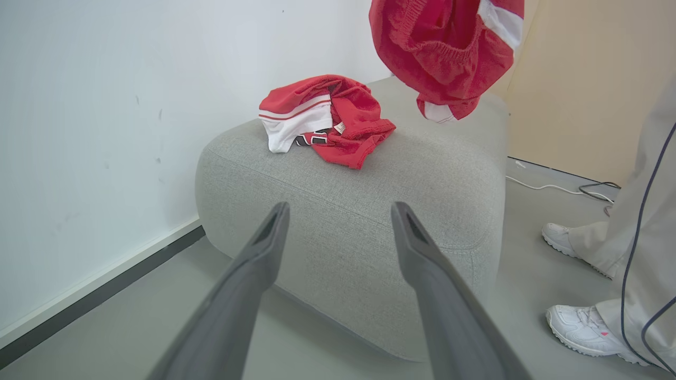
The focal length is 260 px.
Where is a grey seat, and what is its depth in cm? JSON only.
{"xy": [370, 210], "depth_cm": 36.1}
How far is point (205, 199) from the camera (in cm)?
49.1
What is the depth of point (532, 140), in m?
1.292
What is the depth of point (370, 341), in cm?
43.3
